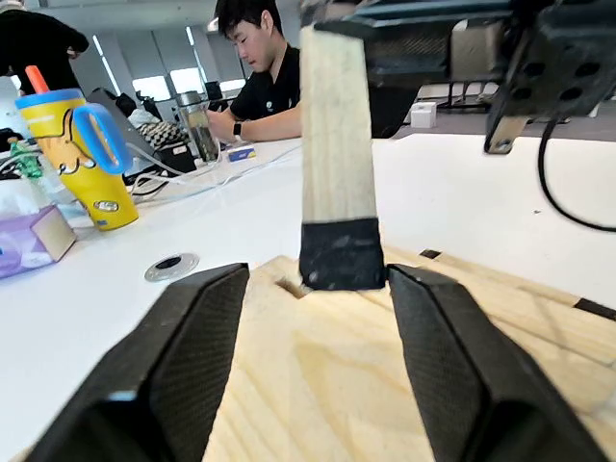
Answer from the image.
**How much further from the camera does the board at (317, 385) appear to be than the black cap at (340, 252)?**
42mm

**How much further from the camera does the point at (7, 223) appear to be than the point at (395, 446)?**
264mm

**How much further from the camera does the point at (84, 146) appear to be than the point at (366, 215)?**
320mm

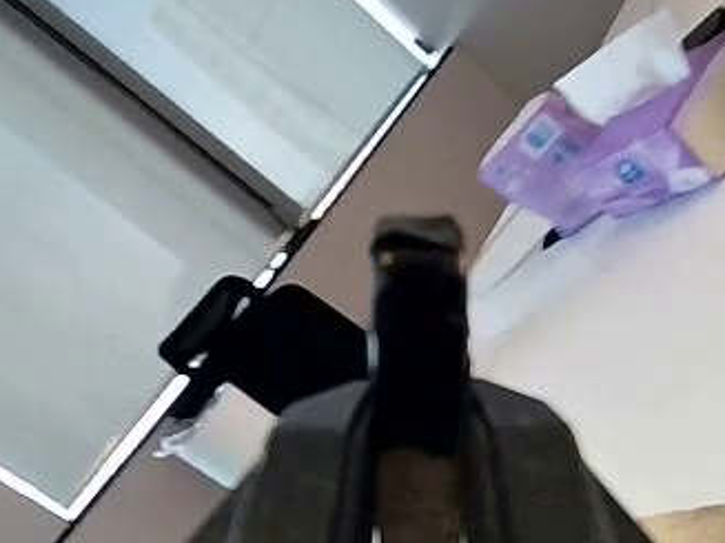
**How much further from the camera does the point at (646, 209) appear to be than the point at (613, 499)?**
469mm

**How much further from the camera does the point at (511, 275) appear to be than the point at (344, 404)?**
643mm

